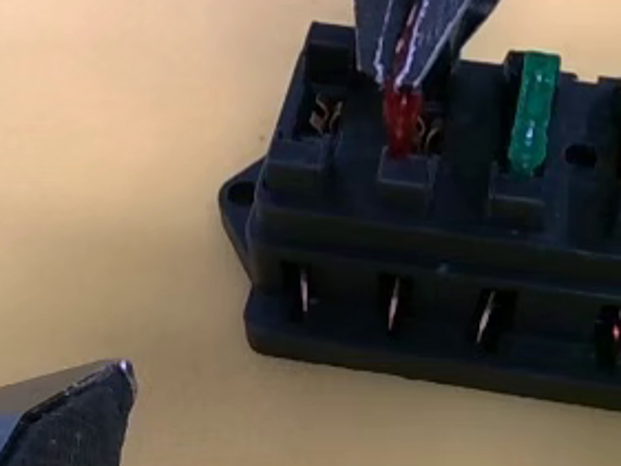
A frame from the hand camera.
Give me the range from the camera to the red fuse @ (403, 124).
0.122 meters
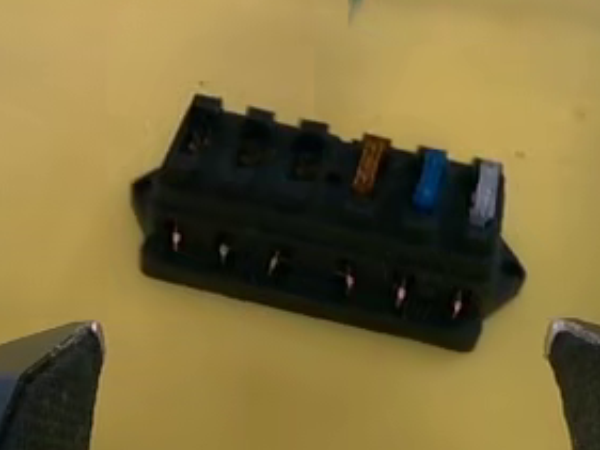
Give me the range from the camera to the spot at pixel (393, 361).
0.226 meters
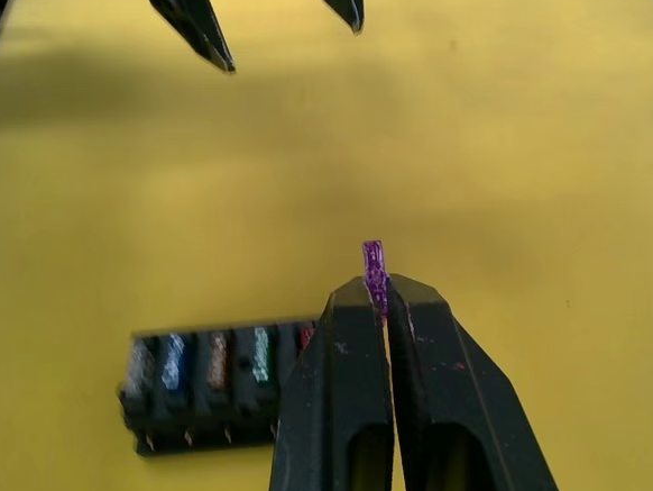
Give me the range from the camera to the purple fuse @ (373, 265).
0.099 meters
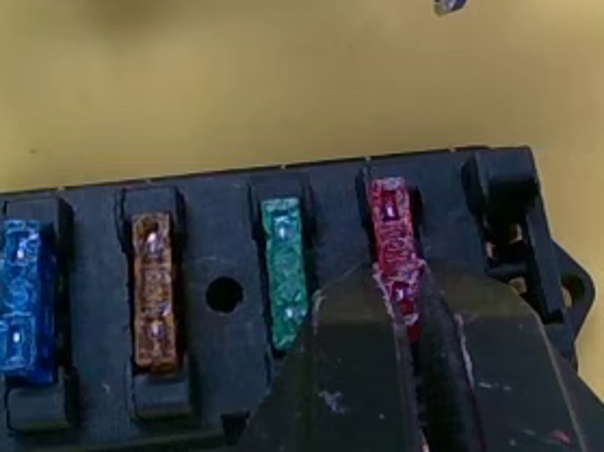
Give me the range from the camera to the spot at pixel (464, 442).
0.066 meters
